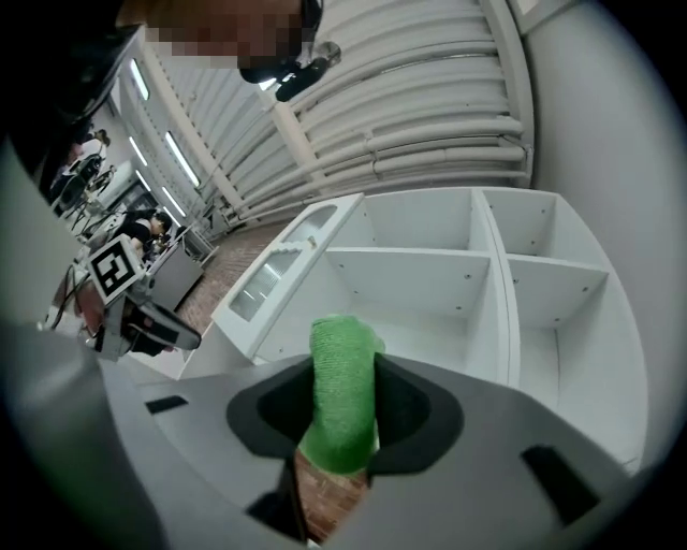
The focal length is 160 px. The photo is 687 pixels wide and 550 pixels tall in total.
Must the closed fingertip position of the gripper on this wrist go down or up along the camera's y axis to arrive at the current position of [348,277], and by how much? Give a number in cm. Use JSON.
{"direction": "up", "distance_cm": 4.1}

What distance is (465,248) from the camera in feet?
1.75

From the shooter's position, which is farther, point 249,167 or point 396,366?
point 249,167

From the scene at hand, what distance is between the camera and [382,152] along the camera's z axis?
3.358 feet

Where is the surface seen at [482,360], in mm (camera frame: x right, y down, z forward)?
(228, 144, 201)

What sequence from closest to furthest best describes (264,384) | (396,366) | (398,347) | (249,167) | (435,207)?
(264,384) → (396,366) → (398,347) → (435,207) → (249,167)

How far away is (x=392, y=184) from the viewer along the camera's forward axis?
43.61 inches

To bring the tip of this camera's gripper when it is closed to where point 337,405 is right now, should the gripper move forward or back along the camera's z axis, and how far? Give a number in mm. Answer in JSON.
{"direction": "back", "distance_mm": 26}

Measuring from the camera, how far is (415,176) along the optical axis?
0.99 m

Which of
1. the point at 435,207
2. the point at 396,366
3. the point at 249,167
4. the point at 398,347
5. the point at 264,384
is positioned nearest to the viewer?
the point at 264,384

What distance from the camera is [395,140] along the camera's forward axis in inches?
32.96

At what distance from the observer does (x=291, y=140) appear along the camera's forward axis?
1303mm

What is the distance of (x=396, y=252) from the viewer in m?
0.34

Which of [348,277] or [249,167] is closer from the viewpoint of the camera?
[348,277]

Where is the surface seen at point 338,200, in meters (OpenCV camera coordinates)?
(-0.025, -0.312, 0.653)

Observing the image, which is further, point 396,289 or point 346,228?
point 346,228

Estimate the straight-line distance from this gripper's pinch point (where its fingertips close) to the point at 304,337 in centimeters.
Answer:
33.7

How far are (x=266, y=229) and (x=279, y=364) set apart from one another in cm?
229.9

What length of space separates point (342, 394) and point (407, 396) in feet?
0.13

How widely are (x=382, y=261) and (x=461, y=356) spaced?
32.2 cm

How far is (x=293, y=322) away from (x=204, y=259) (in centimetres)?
326.1

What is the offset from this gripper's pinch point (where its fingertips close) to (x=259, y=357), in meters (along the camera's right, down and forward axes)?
(-0.169, 0.119, 0.184)

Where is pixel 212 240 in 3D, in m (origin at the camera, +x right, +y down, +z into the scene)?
(-3.352, -0.850, 3.386)

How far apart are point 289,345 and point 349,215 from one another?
0.44m

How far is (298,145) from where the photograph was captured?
4.501ft

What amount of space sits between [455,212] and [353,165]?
1.12m

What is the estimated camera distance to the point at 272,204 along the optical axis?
1827 millimetres
